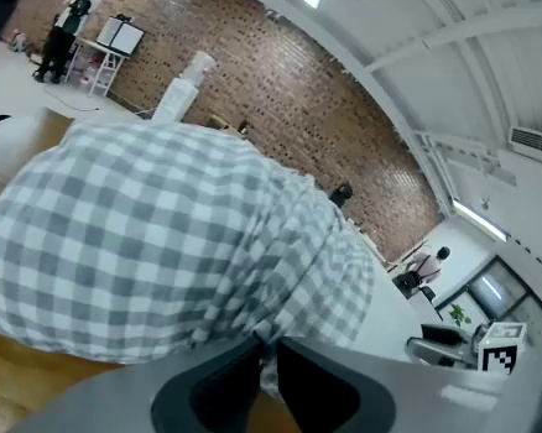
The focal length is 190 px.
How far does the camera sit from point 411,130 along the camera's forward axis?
311.0 centimetres

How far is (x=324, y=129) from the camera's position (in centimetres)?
311.6

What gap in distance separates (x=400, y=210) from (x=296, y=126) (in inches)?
117.83

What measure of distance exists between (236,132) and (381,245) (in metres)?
4.101

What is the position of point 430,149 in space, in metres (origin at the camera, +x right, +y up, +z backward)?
(3.121, 1.468, -3.100)

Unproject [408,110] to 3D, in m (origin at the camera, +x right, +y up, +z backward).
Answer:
(2.490, 2.048, -2.895)

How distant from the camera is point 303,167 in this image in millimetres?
3367

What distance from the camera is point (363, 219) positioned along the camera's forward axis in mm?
3937

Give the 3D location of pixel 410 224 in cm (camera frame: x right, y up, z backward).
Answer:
(345.3, -8.8, -410.8)

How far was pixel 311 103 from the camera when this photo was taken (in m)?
2.929

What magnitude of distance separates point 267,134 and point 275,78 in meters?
0.904

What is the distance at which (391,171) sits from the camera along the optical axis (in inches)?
137.77

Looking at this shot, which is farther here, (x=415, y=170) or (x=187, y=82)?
(x=415, y=170)

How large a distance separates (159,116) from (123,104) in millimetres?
1047

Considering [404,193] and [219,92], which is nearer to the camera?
[219,92]

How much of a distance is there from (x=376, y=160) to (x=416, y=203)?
64.68 inches

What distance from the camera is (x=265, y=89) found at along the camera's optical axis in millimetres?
2806

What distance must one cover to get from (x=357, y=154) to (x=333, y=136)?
56.4 cm

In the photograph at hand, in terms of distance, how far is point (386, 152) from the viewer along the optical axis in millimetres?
3335

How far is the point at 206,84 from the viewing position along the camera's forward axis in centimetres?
270.6
